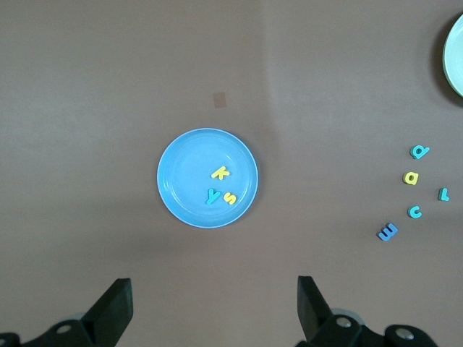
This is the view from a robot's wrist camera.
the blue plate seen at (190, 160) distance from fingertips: 16 inches
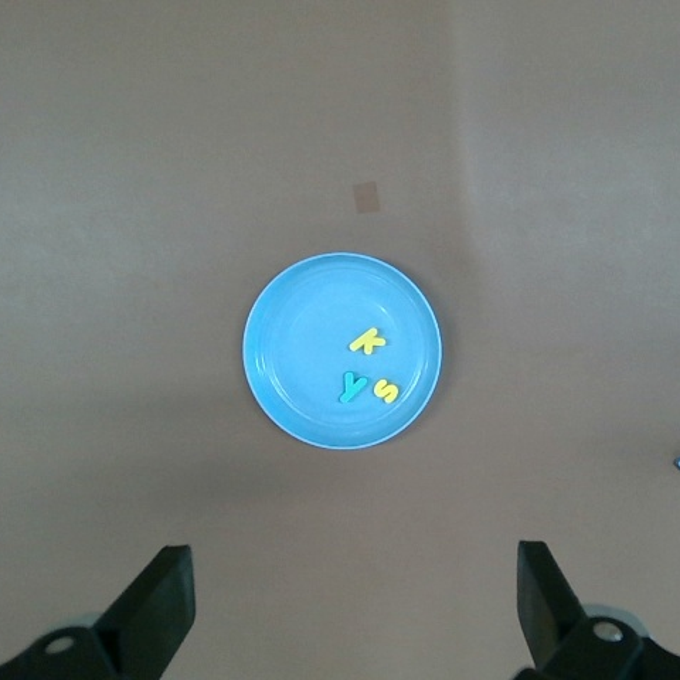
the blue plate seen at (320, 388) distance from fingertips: 16 inches
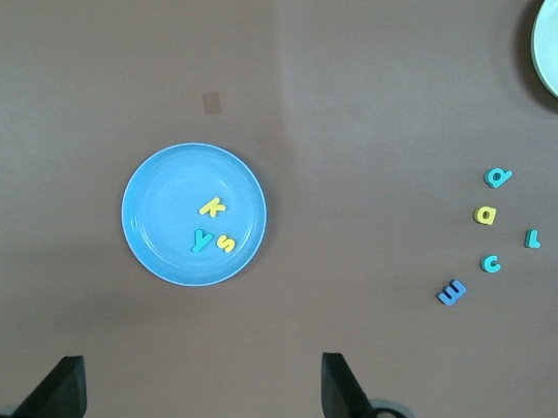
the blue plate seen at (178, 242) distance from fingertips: 16 inches
